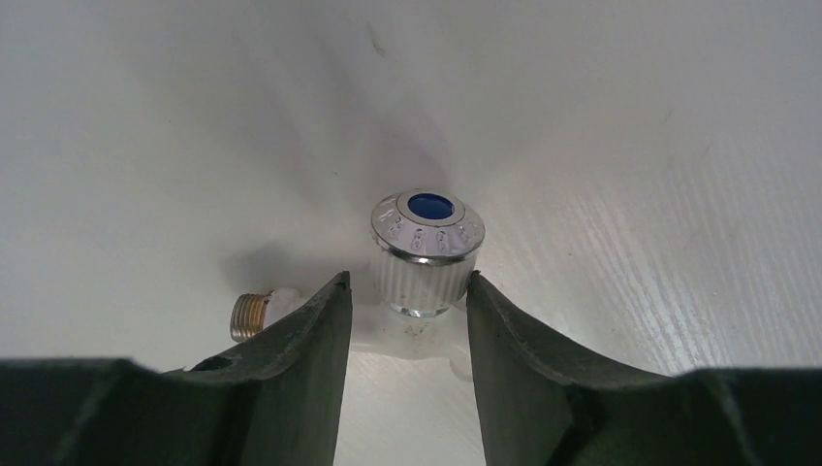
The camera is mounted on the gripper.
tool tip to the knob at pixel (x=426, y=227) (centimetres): 3.1
